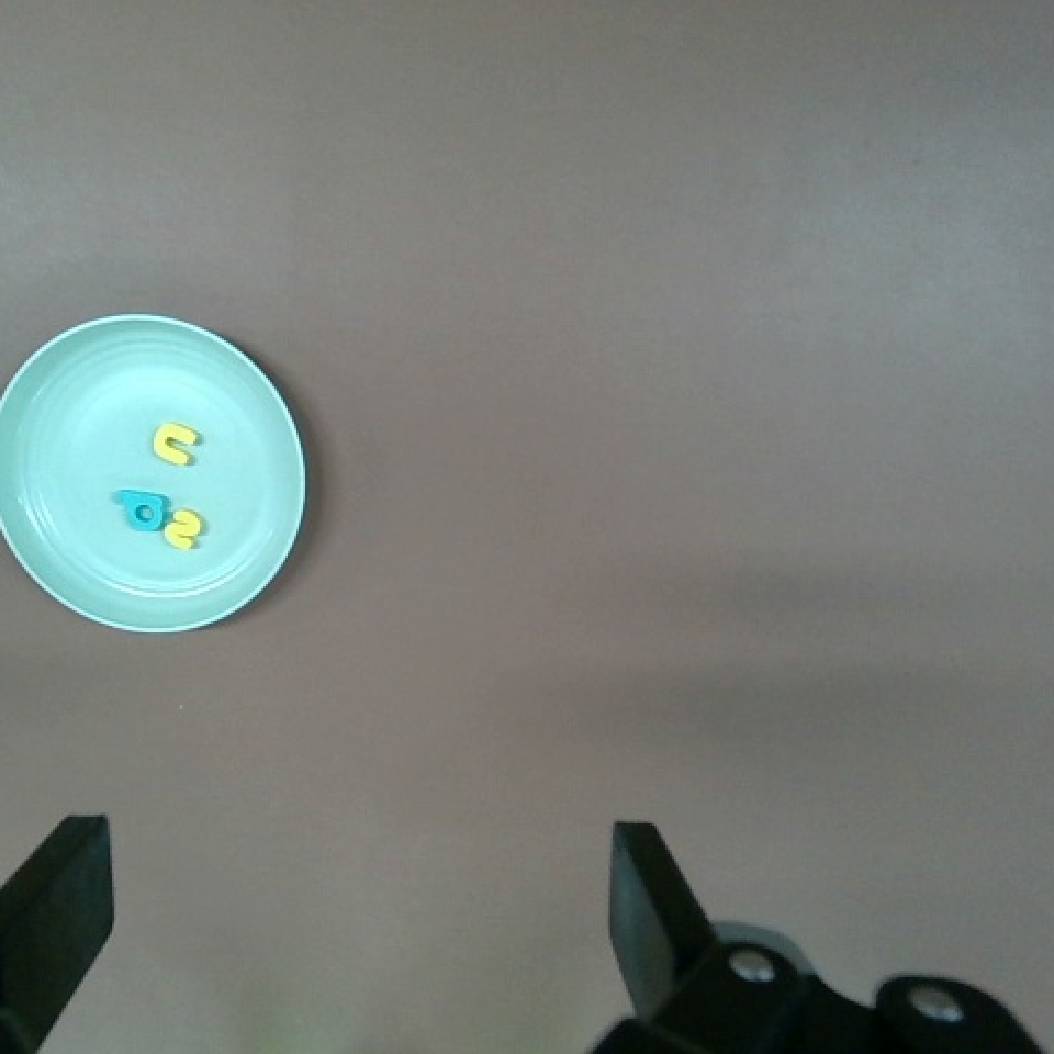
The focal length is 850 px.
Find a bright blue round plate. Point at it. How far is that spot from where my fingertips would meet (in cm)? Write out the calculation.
Where the fingertips would meet: at (369, 839), depth ≈ 16.4 cm
Bright blue round plate: at (80, 416), depth ≈ 53.7 cm
Forward = object depth − fingertip depth = 53.7 − 16.4 = 37.3 cm
Right of the fingertips ≈ -20.8 cm
Down from the fingertips ≈ -13.2 cm
Total distance = √(forward² + right² + down²) = √(37.3² + (-20.8)² + (-13.2)²) = 44.7 cm
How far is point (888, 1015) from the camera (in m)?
0.096
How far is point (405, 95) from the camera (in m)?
0.502
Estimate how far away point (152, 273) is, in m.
0.524
